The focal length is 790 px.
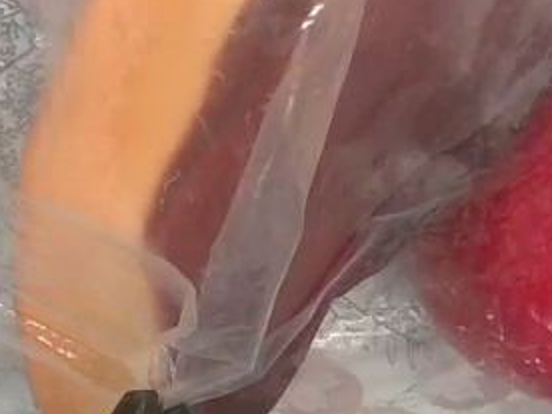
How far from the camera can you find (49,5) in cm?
16.1

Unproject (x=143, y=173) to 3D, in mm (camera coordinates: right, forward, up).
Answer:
(-26, 153, 7)

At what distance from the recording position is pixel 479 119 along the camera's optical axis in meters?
0.17

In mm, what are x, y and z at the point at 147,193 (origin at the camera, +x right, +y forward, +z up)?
(-25, 154, 3)

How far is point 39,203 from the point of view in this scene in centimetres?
15.8

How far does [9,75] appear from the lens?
16.6 cm

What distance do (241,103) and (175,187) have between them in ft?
0.07

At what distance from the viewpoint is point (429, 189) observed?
0.554ft

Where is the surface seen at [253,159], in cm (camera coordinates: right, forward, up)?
(-0.5, 16.4, 0.9)

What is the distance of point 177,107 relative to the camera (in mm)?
152

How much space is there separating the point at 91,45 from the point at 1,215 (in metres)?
0.04

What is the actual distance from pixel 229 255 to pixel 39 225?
0.04m

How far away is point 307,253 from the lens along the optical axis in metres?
0.17

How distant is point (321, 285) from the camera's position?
169mm

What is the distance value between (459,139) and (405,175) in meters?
0.01

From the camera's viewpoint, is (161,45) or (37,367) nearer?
(161,45)

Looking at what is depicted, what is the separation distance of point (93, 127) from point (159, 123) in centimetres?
1.3

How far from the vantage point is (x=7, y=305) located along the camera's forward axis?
0.595 feet
